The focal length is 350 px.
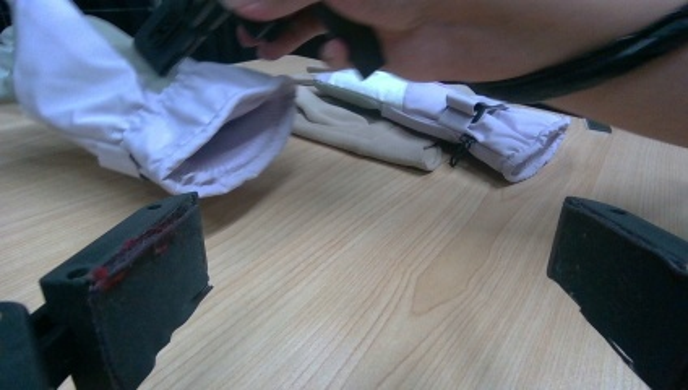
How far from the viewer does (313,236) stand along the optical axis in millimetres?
208

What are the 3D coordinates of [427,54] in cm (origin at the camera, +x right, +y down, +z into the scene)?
(4.2, -7.1, 17.6)

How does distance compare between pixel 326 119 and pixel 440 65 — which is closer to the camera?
pixel 440 65

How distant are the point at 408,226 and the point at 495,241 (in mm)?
52

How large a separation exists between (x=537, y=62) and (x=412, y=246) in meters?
0.111

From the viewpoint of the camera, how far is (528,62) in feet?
0.531

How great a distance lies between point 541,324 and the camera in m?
0.161

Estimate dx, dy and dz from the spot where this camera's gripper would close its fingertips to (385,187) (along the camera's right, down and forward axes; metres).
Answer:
(0.021, -0.013, 0.145)

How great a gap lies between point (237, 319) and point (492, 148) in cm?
21.0

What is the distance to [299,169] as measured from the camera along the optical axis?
27.6 cm

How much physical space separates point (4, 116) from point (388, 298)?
42.3 cm

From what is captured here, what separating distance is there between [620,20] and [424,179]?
0.152 metres

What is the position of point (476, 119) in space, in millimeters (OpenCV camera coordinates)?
(104, -60, 278)

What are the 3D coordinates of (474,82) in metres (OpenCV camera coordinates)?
(0.067, -0.058, 0.181)

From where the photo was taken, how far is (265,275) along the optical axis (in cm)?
18.0

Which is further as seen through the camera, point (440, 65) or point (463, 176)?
point (463, 176)

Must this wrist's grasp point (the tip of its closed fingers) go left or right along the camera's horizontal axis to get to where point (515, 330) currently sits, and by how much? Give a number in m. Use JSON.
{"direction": "right", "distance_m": 0.067}

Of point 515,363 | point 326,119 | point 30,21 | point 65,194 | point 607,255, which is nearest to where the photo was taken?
point 607,255

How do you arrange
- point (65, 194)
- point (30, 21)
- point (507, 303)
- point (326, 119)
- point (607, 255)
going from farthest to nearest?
point (326, 119), point (65, 194), point (30, 21), point (507, 303), point (607, 255)

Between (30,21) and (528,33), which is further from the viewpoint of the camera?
(30,21)

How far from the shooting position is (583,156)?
1.036ft

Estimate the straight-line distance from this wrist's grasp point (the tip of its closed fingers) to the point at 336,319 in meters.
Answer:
0.067

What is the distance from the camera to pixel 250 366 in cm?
13.8

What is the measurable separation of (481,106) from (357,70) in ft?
0.421

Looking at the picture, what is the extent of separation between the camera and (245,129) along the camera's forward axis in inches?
8.51

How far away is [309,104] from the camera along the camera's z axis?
348mm

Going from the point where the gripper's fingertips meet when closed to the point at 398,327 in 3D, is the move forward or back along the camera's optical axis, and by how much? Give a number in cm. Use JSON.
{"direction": "forward", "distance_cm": 4.3}
